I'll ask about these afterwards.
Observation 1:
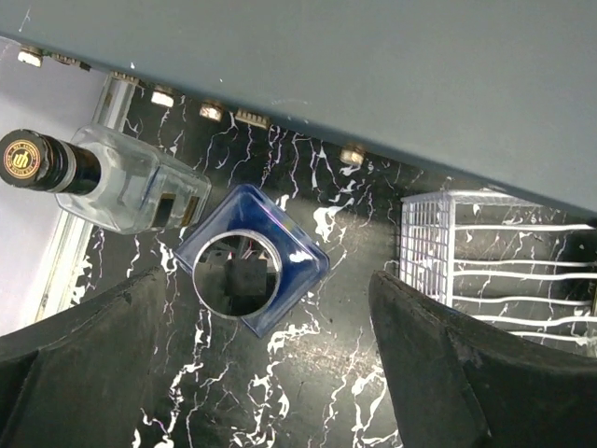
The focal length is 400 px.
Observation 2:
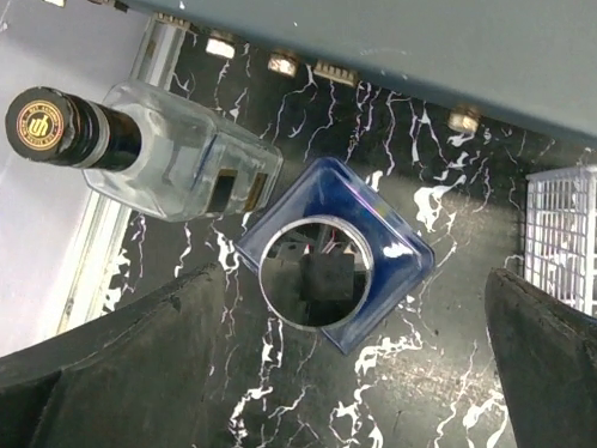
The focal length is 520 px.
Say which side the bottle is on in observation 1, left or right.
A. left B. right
A
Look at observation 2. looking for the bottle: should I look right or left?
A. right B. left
B
